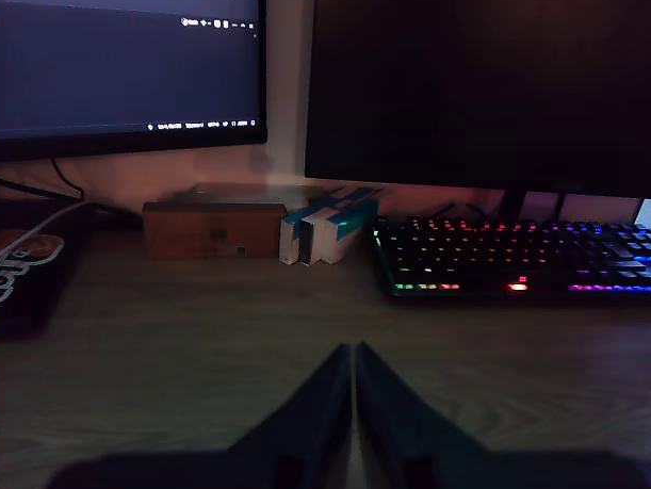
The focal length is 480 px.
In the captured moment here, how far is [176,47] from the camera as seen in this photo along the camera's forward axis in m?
0.44

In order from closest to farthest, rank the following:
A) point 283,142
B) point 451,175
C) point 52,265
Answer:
point 52,265, point 451,175, point 283,142

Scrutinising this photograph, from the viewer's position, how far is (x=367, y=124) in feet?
1.57

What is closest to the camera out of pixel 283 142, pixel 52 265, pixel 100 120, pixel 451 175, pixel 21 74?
pixel 21 74

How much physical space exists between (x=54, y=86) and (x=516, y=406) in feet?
1.45

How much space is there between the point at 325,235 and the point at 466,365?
8.03 inches

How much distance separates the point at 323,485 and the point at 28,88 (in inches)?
16.20

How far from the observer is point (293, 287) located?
49.5 centimetres

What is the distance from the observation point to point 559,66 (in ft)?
1.50

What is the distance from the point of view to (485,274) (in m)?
0.48

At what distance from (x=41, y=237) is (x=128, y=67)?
0.19 m

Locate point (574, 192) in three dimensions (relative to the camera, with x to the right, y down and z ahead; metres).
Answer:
(0.270, -0.057, 0.521)

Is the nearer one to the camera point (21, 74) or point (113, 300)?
point (21, 74)

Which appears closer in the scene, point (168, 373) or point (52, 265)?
point (168, 373)

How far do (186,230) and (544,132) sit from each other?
1.260ft

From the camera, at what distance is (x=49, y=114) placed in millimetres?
395

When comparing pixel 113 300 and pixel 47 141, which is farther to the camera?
pixel 113 300

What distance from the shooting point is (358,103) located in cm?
46.8

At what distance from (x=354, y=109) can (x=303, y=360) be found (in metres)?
0.24

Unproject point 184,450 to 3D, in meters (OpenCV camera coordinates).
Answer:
(-0.091, 0.134, 0.314)

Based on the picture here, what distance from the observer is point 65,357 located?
14.91 inches

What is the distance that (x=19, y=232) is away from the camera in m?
0.48

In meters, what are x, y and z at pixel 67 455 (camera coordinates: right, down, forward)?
(-0.161, 0.132, 0.303)
